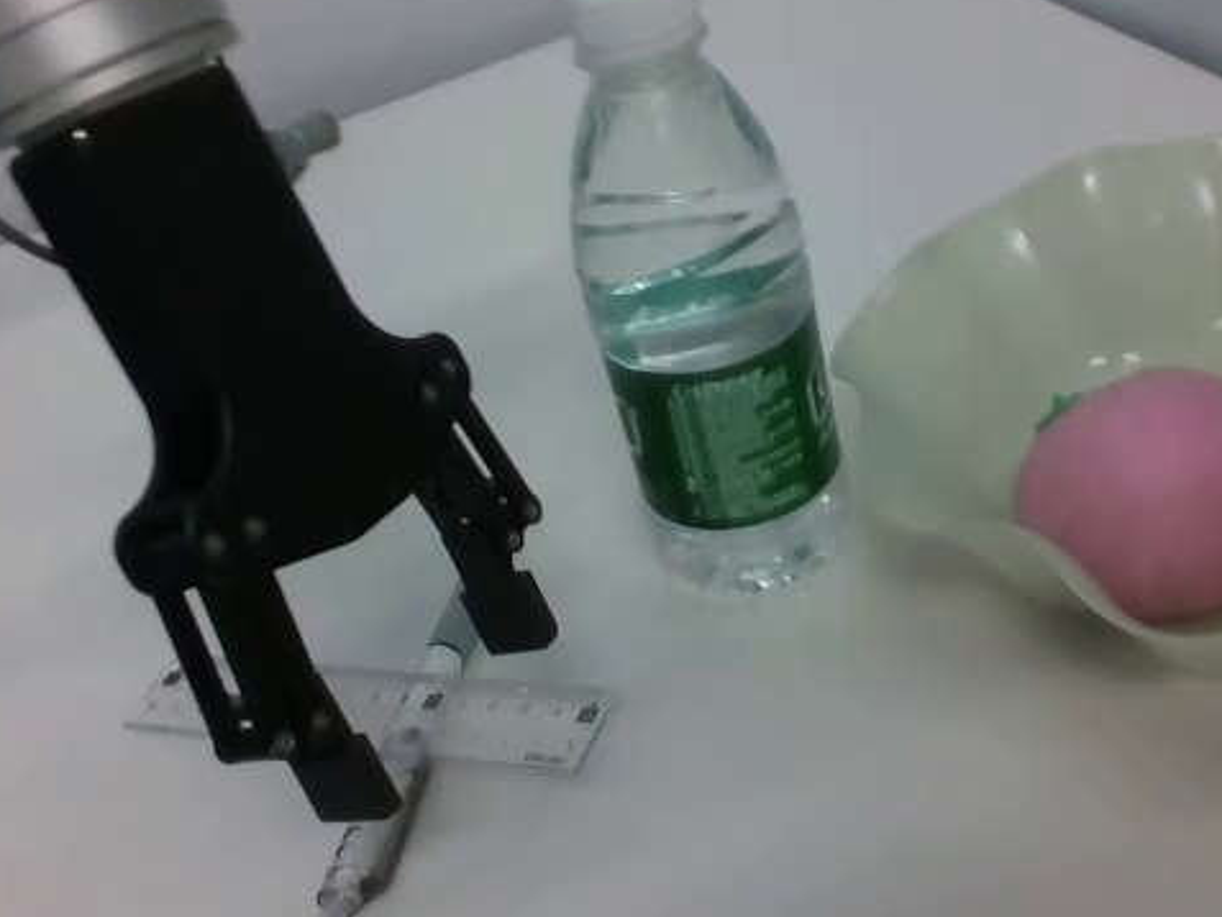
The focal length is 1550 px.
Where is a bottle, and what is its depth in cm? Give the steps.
Position in the image: (708, 329)
Edge pixels: (585, 300), (802, 236)
Size in the image = sqrt((802 - 585)**2 + (300 - 236)**2) = 226 px
Actual size ~ 5.8 cm
Depth = focal length * actual size / size in the image = 1550 * 5.8 / 226 = 39.8 cm
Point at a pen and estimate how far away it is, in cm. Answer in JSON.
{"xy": [375, 846], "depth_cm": 39.0}
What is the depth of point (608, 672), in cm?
43.3
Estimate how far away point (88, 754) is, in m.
0.46
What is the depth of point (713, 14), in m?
0.80
